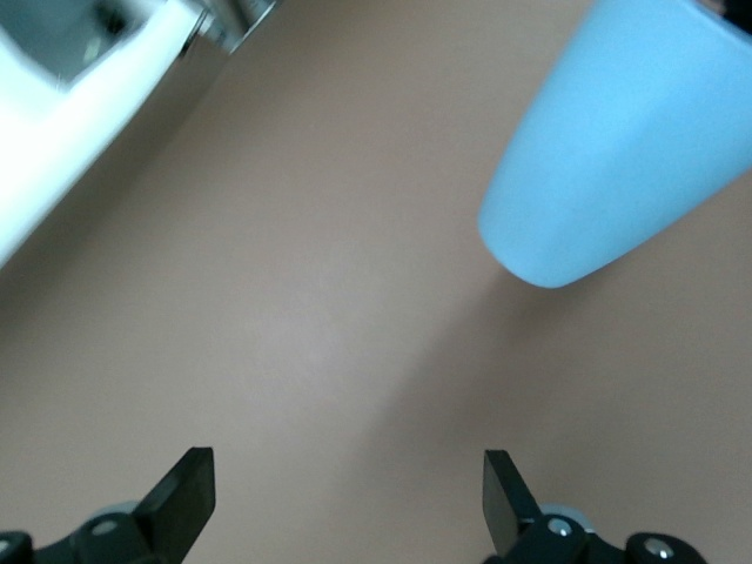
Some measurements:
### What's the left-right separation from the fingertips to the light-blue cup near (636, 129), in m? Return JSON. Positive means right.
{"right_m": 0.106}

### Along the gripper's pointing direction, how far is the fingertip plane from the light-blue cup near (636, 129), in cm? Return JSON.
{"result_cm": 1.4}

